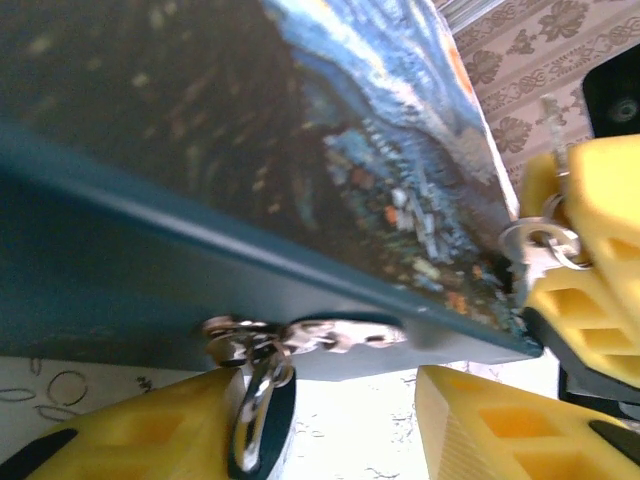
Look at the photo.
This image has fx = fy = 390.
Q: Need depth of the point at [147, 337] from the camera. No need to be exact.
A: 7 cm
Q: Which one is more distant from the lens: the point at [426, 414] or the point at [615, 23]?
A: the point at [615, 23]
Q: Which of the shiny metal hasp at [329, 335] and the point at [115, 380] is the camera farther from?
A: the point at [115, 380]
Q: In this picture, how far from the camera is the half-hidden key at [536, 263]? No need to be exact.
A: 8 cm
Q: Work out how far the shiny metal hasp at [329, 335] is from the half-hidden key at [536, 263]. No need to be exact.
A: 5 cm
